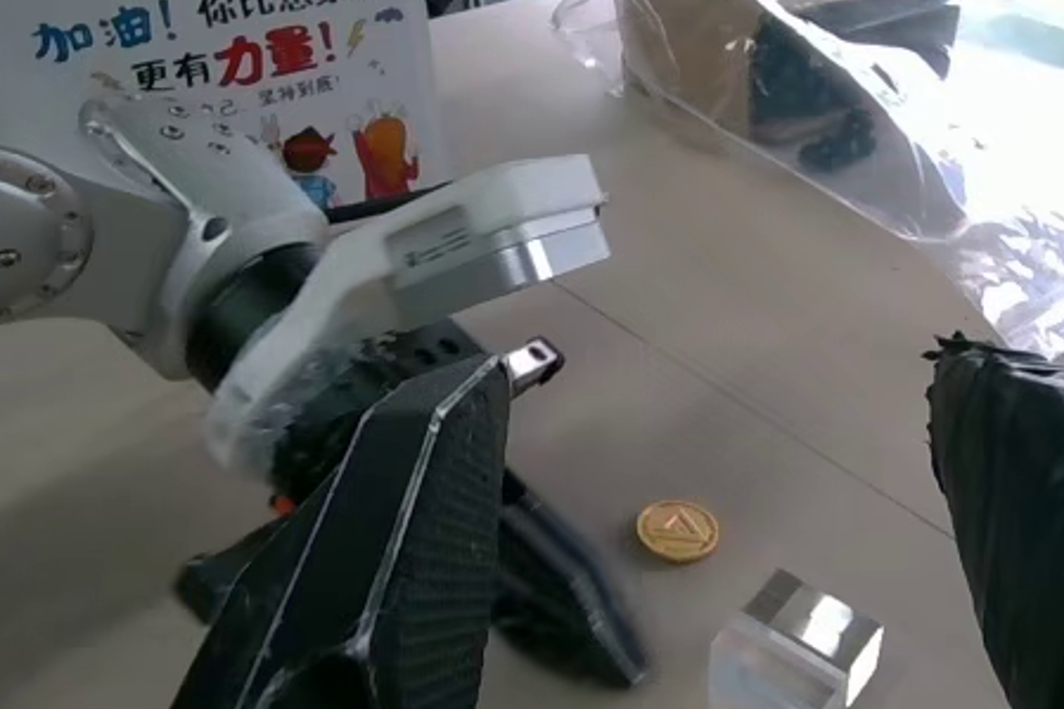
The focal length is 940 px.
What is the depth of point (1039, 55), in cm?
47.3
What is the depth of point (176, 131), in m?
0.246
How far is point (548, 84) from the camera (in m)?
0.562
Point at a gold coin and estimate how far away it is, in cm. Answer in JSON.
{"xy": [681, 532], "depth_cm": 26.1}
